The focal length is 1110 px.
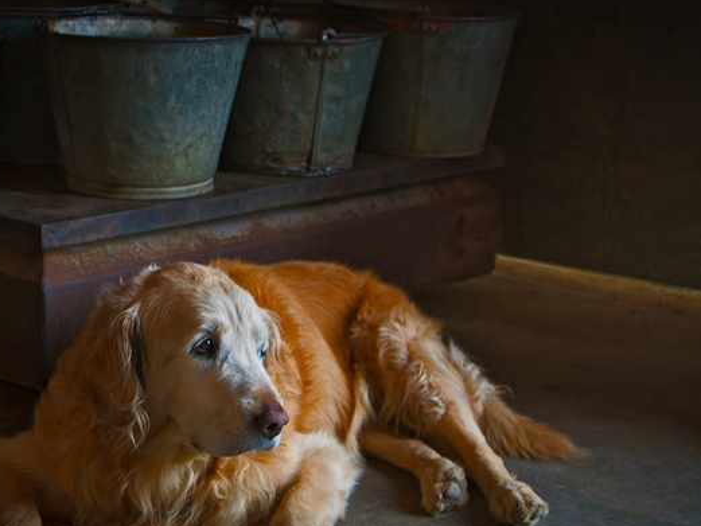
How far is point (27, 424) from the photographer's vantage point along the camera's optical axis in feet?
13.0

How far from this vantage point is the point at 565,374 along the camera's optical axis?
4.67 meters

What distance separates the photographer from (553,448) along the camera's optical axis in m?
3.83

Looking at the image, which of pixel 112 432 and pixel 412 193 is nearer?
pixel 112 432

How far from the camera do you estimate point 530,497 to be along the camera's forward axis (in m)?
3.36

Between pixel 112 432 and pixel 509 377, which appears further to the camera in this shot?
pixel 509 377

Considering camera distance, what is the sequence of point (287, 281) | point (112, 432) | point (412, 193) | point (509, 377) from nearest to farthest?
point (112, 432), point (287, 281), point (509, 377), point (412, 193)

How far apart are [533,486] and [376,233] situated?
1.93 metres

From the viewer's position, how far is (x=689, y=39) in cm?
569

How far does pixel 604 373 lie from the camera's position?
470 cm

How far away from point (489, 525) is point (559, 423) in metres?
0.89

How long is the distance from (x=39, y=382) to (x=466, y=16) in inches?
104

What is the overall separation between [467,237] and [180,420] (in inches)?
123

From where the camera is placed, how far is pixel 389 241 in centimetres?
537

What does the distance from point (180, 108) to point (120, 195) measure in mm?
422

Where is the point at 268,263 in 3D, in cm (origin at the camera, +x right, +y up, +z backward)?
(-36, 0, -478)

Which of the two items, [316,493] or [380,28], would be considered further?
[380,28]

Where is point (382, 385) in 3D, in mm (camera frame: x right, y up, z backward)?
(114, -435, -3942)

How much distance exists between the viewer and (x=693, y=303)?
5.76 m

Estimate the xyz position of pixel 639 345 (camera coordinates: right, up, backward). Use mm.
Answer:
(1303, -372, -5088)

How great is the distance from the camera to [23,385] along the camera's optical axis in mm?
4209

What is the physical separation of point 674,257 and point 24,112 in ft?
11.1

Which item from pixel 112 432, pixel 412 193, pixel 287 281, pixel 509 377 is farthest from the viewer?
pixel 412 193
